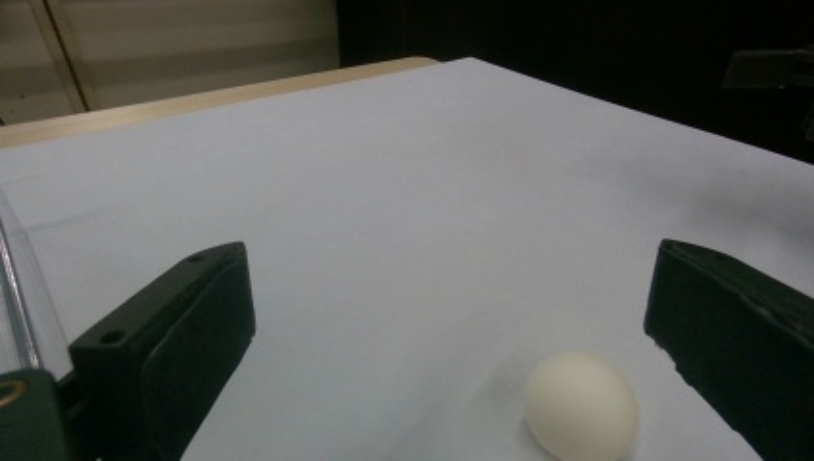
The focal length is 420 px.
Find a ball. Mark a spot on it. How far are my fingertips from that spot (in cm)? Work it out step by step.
Where the fingertips would meet: pixel (442, 258), depth ~ 11.4 cm
Ball: pixel (580, 404), depth ~ 15.9 cm
Forward = object depth - fingertip depth = 15.9 - 11.4 = 4.5 cm
Right of the fingertips ~ 5.7 cm
Down from the fingertips ~ 5.9 cm
Total distance = sqrt(forward**2 + right**2 + down**2) = sqrt(4.5**2 + 5.7**2 + 5.9**2) = 9.4 cm
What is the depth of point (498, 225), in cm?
28.6
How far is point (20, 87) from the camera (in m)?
1.144
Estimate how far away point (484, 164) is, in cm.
35.7
